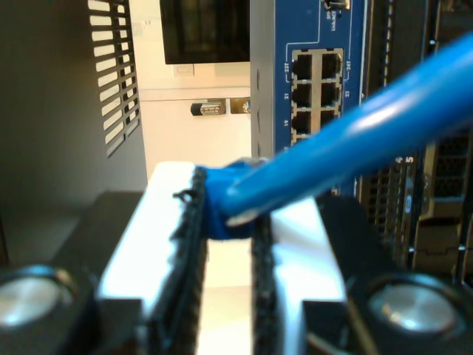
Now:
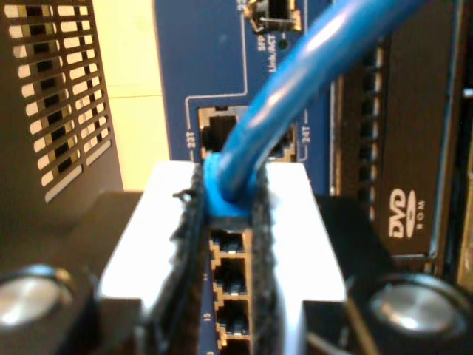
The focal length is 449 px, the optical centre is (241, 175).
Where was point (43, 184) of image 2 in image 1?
[106, 142]
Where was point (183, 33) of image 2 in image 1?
[289, 8]
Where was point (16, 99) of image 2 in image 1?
[93, 72]
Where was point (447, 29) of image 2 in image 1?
[422, 9]
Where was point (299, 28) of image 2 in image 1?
[348, 8]
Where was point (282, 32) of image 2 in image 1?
[339, 9]
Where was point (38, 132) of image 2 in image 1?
[103, 101]
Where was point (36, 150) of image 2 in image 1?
[103, 114]
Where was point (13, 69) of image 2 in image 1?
[92, 49]
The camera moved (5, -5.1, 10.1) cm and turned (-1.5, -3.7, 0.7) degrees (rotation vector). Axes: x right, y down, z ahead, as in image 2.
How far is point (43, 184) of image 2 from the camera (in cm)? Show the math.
Match in image 1: (106, 142)
Lens distortion: small
Without the rotation = (106, 142) rotated by (1.5, 3.7, -0.7) degrees = (136, 132)
Disparity in x = 136 − 43 = 93 px
Pixels from centre = 136 − 241 = -105 px
Depth = (focal length × move right − pixels from centre × move ahead) ÷ disparity = (449 × 5 − (-105) × 10.1) ÷ 93 = (2245 − (-1060.5)) ÷ 93 = 3305.5 ÷ 93 = 35.5 cm
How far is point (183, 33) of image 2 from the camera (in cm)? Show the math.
Match in image 1: (289, 8)
Lens distortion: small
Without the rotation = (289, 8) rotated by (1.5, 3.7, -0.7) degrees = (317, -8)
Disparity in x = 317 − 183 = 134 px
Pixels from centre = 317 − 241 = 76 px
Depth = (focal length × move right − pixels from centre × move ahead) ÷ disparity = (449 × 5 − 76 × 10.1) ÷ 134 = (2245 − 767.6) ÷ 134 = 1477.4 ÷ 134 = 11.0 cm
